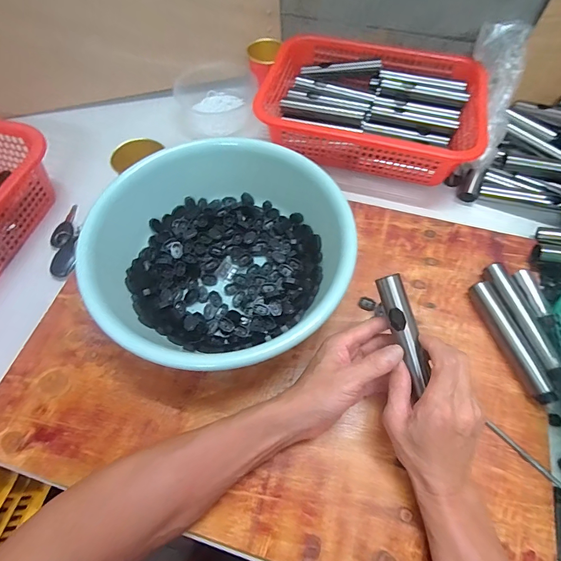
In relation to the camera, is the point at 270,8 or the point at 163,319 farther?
the point at 270,8

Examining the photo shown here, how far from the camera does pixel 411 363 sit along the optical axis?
35.2 cm

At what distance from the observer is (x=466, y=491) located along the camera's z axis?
1.072 ft

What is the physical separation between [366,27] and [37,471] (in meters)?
0.78

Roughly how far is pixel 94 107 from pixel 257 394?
1.895ft

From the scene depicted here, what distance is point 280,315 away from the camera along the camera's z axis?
1.454 ft

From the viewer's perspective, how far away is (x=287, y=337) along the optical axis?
0.34 metres

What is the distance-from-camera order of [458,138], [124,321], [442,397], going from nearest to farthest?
1. [442,397]
2. [124,321]
3. [458,138]

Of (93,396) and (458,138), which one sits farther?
(458,138)

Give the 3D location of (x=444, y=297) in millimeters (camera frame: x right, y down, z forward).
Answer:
(217, 22, 471)

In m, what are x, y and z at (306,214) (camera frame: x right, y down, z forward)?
(0.035, -0.090, 0.484)

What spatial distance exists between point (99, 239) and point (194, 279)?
0.12m

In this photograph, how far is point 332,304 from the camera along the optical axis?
0.36 m

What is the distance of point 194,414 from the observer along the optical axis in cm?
40.1

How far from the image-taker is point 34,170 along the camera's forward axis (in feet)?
1.61

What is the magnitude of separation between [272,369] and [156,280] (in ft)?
0.62

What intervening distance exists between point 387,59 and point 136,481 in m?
0.71

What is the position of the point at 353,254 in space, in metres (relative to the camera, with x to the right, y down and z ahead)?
(0.079, -0.028, 0.388)

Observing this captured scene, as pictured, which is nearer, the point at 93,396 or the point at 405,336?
the point at 405,336

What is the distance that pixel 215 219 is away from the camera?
0.51 metres

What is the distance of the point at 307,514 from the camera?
1.166 feet

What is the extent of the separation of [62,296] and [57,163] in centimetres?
27.4

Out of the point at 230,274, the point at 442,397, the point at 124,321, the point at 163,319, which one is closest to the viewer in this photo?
the point at 442,397
